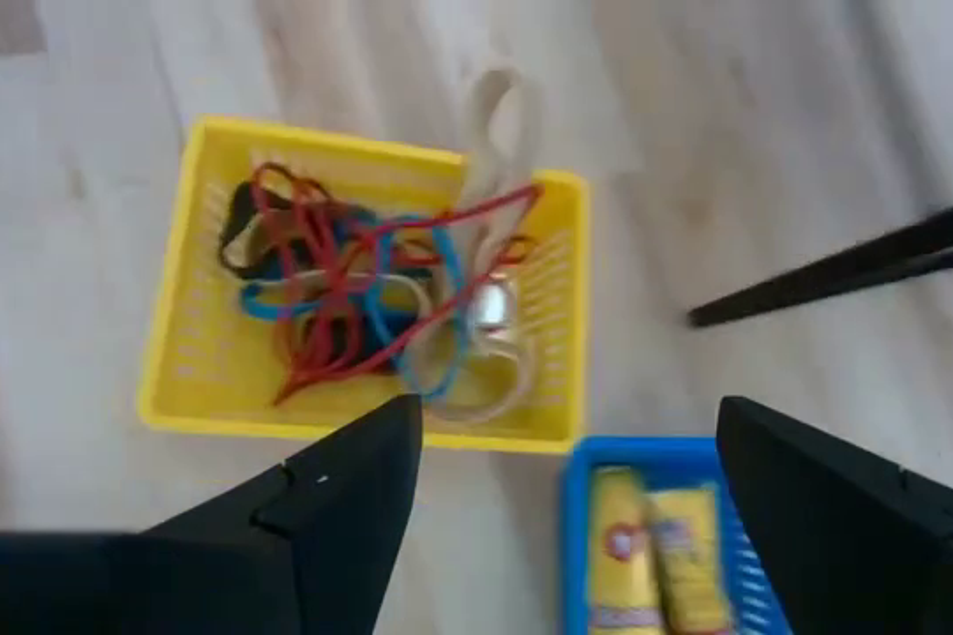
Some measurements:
How far apart are the fingertips and the blue plastic tray at (676, 461) in cm? About 15.3 centimetres from the blue plastic tray at (676, 461).
